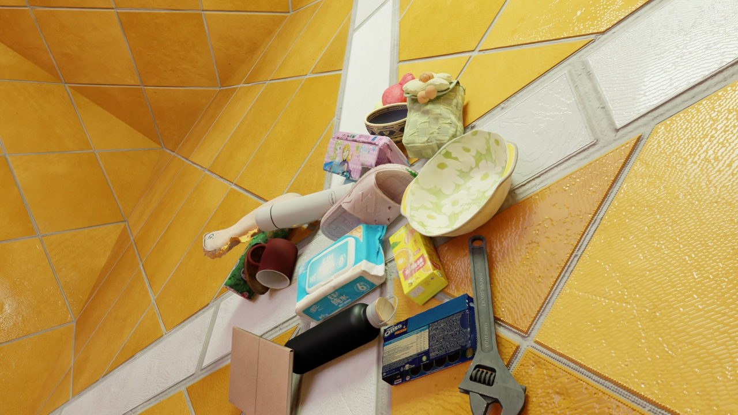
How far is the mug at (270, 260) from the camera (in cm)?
112.9
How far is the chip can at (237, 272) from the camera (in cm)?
123.6
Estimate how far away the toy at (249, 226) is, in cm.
113.9
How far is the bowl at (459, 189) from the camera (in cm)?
80.3
